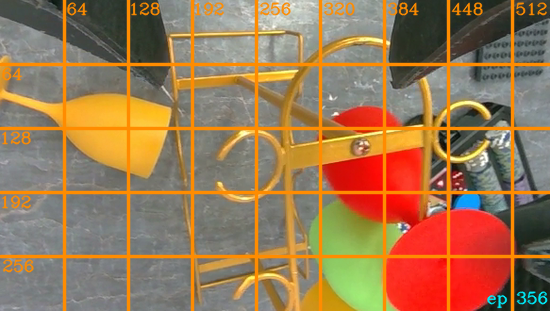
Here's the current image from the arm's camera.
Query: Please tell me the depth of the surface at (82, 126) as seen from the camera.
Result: The distance from the camera to the surface at (82, 126) is 16.1 inches.
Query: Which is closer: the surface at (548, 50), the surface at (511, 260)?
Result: Measured from the camera, the closer of the surface at (548, 50) and the surface at (511, 260) is the surface at (511, 260).
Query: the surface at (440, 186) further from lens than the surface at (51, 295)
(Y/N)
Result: Y
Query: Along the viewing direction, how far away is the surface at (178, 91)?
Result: The scene depth at the surface at (178, 91) is 19.2 inches.
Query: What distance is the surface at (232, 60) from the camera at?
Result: Measured from the camera, the surface at (232, 60) is 19.7 inches away.
